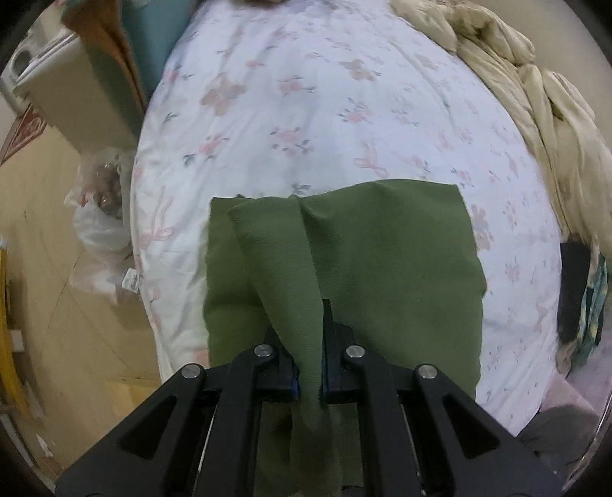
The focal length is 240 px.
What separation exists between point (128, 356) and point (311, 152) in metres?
0.747

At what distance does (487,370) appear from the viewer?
238 mm

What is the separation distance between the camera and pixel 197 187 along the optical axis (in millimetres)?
208

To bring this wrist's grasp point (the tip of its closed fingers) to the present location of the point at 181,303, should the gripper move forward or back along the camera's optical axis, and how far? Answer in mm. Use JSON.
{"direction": "forward", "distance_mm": 48}

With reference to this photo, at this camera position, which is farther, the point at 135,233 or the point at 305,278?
the point at 135,233

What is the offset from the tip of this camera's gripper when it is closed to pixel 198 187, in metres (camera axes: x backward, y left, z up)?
(-0.078, 0.106, 0.092)

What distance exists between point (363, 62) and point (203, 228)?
393 mm

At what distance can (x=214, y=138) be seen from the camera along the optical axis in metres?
0.225

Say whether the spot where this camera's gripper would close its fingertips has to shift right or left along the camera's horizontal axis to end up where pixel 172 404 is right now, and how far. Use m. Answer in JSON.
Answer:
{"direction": "left", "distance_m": 0.041}

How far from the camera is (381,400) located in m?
0.054

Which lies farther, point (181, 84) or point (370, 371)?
point (181, 84)

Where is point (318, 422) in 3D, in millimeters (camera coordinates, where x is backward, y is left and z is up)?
(-82, -5, -77)

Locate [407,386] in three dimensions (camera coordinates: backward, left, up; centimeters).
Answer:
(-6.4, -3.4, -4.8)

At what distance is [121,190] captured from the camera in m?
0.468

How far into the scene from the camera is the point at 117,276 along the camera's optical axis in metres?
0.479

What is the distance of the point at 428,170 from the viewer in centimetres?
29.3

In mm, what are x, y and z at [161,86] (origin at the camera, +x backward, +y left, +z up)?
(-199, 178, 195)

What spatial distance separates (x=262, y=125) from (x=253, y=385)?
0.855 ft

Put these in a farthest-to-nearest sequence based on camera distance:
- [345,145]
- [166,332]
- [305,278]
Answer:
[345,145]
[166,332]
[305,278]

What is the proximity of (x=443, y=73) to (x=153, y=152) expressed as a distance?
2.052 ft

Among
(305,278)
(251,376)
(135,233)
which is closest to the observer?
(251,376)

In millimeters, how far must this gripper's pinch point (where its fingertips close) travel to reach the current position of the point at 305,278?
39

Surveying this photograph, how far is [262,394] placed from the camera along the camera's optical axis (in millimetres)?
67

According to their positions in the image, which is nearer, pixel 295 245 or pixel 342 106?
pixel 295 245

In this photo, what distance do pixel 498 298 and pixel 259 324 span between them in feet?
1.159

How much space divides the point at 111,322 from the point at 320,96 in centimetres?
80.1

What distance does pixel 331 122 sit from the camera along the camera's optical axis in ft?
0.890
